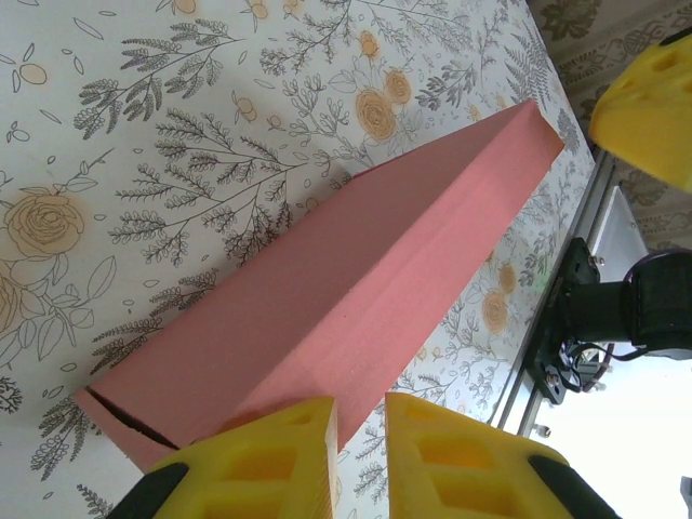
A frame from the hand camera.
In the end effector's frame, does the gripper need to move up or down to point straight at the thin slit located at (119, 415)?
Down.
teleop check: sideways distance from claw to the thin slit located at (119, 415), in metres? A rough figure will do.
Left: 0.07 m.
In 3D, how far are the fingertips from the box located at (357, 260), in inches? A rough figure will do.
~2 in.
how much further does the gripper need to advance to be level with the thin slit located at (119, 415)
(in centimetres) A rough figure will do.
~3 cm.
